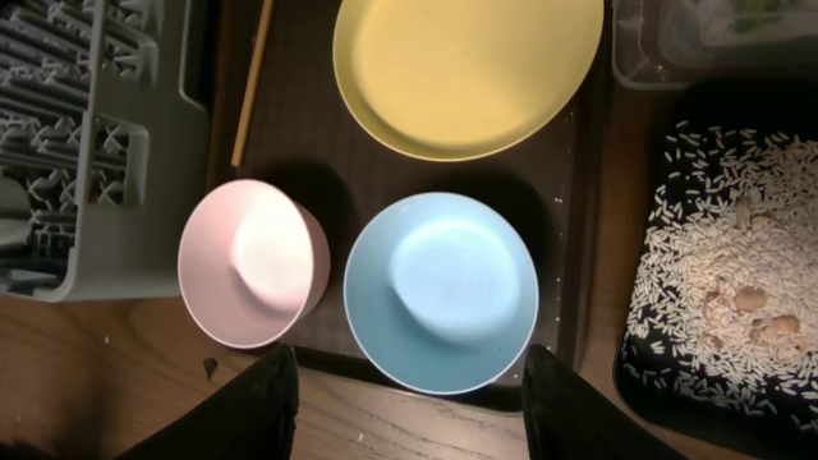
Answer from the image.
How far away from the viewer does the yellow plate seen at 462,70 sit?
It's roughly 30 cm from the lens.
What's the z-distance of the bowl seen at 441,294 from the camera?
29 cm from the camera.
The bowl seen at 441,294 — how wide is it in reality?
Just about 12 cm.
